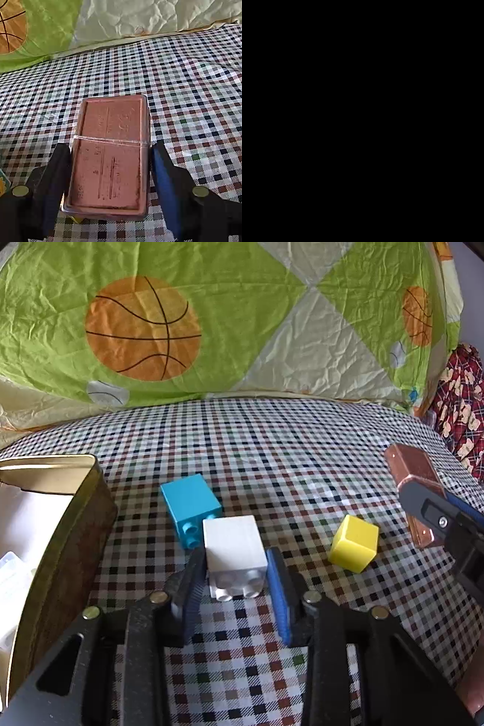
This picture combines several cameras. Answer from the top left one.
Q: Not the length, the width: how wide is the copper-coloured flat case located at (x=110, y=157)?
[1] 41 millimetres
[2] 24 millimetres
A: [1]
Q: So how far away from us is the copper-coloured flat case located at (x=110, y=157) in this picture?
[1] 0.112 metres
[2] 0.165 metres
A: [1]
